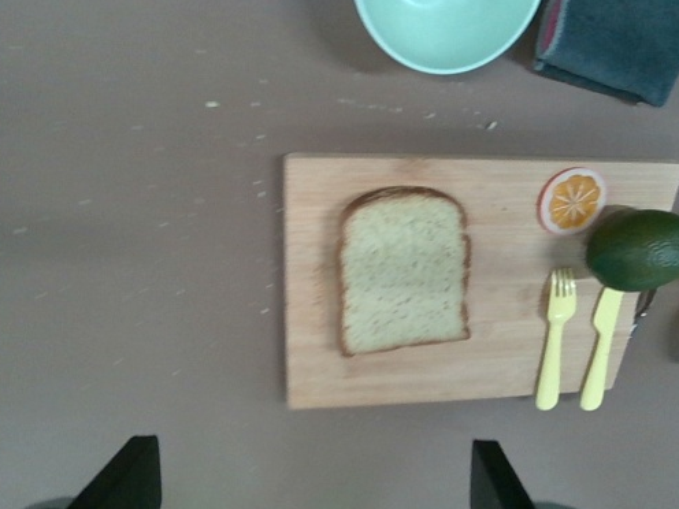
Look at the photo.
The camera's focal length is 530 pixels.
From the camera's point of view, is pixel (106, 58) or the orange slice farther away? orange slice
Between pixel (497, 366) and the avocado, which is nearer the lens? avocado
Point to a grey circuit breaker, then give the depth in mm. not found
